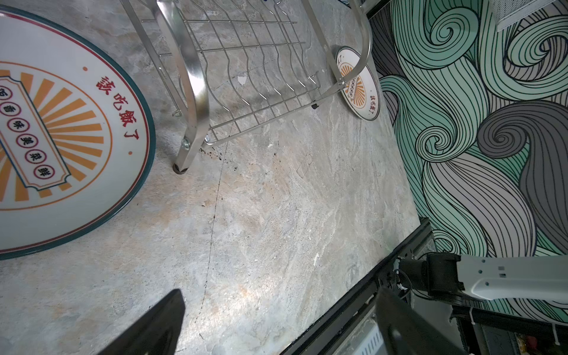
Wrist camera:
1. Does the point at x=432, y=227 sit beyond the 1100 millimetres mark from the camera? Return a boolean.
False
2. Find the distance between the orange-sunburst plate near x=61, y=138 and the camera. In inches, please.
~7.5 inches
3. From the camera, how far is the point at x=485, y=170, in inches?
~22.9 inches
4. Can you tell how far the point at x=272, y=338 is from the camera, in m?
~0.278 metres
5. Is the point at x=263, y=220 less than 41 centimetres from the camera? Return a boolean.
True
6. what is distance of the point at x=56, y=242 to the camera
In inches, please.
~6.4 inches
